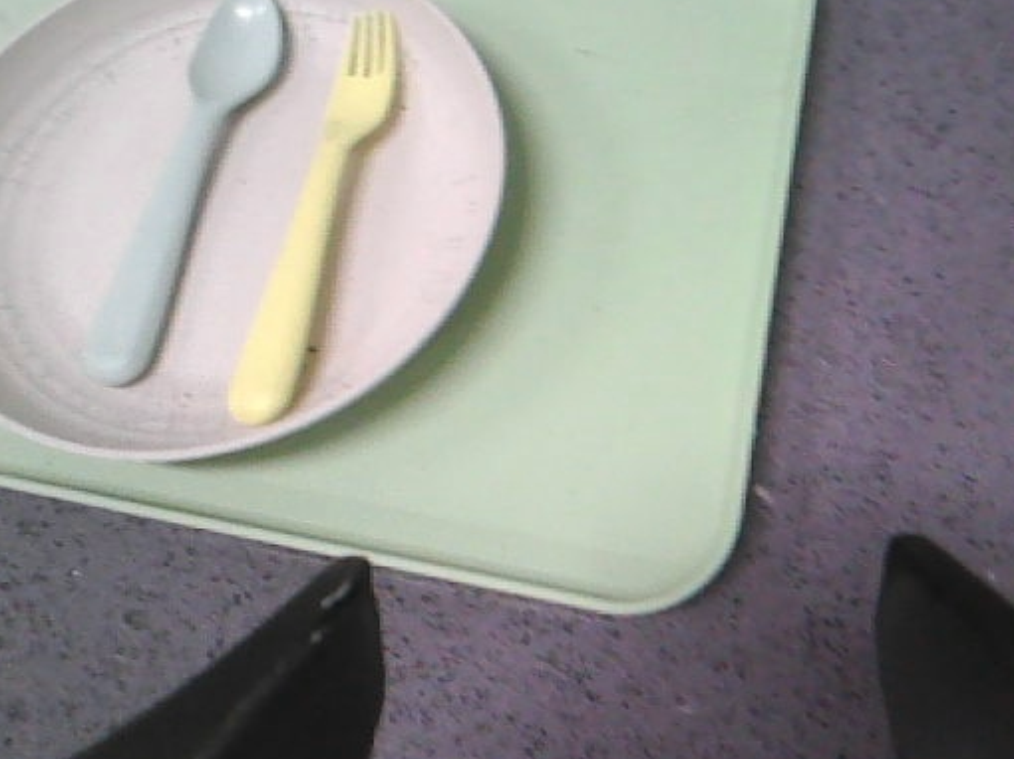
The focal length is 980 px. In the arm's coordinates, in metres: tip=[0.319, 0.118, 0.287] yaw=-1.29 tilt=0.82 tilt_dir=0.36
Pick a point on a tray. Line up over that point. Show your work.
Tray: pixel (555, 454)
Going straight down, the gripper lands at: (705, 745)
Gap right in the image ≈ -0.042 m
Gap up in the image ≈ 0.085 m
Image right, in the arm's axes = (cos(yaw), sin(yaw)) = (cos(-1.29), sin(-1.29)) = (0.277, -0.961)
Image up, in the arm's axes = (-sin(yaw), cos(yaw)) = (0.961, 0.277)
Move = gap right × image right + gap up × image up = -0.042 × (0.277, -0.961) + 0.085 × (0.961, 0.277) = (0.070, 0.064) m
Goal = tip + move = (0.319, 0.118) + (0.070, 0.064) = (0.389, 0.182) m
Distance to move = √(0.070² + 0.064²) = 0.095 m
Already lined up (within 0.02 m)? 0.095 ≥ 0.02, so no
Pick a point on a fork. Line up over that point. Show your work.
Fork: pixel (273, 360)
Going straight down, the gripper lands at: (705, 745)
Gap right in the image ≈ -0.129 m
Gap up in the image ≈ 0.113 m
Image right, in the arm's axes = (cos(yaw), sin(yaw)) = (cos(-1.29), sin(-1.29)) = (0.277, -0.961)
Image up, in the arm's axes = (-sin(yaw), cos(yaw)) = (0.961, 0.277)
Move = gap right × image right + gap up × image up = -0.129 × (0.277, -0.961) + 0.113 × (0.961, 0.277) = (0.073, 0.155) m
Goal = tip + move = (0.319, 0.118) + (0.073, 0.155) = (0.392, 0.273) m
Distance to move = √(0.073² + 0.155²) = 0.171 m
Already lined up (within 0.02 m)? 0.171 ≥ 0.02, so no
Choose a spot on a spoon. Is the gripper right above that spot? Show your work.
Spoon: pixel (237, 58)
Going straight down, the gripper lands at: (705, 745)
Gap right in the image ≈ -0.158 m
Gap up in the image ≈ 0.237 m
Image right, in the arm's axes = (cos(yaw), sin(yaw)) = (cos(-1.29), sin(-1.29)) = (0.277, -0.961)
Image up, in the arm's axes = (-sin(yaw), cos(yaw)) = (0.961, 0.277)
Move = gap right × image right + gap up × image up = -0.158 × (0.277, -0.961) + 0.237 × (0.961, 0.277) = (0.184, 0.217) m
Goal = tip + move = (0.319, 0.118) + (0.184, 0.217) = (0.503, 0.335) m
Distance to move = √(0.184² + 0.217²) = 0.285 m
Lined up (within 0.02 m)? 0.285 ≥ 0.02, so no
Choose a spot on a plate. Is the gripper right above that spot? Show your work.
Plate: pixel (92, 96)
Going straight down, the gripper lands at: (705, 745)
Gap right in the image ≈ -0.214 m
Gap up in the image ≈ 0.226 m
Image right, in the arm's axes = (cos(yaw), sin(yaw)) = (cos(-1.29), sin(-1.29)) = (0.277, -0.961)
Image up, in the arm's axes = (-sin(yaw), cos(yaw)) = (0.961, 0.277)
Move = gap right × image right + gap up × image up = -0.214 × (0.277, -0.961) + 0.226 × (0.961, 0.277) = (0.158, 0.268) m
Goal = tip + move = (0.319, 0.118) + (0.158, 0.268) = (0.477, 0.386) m
Distance to move = √(0.158² + 0.268²) = 0.311 m
Lined up (within 0.02 m)? 0.311 ≥ 0.02, so no
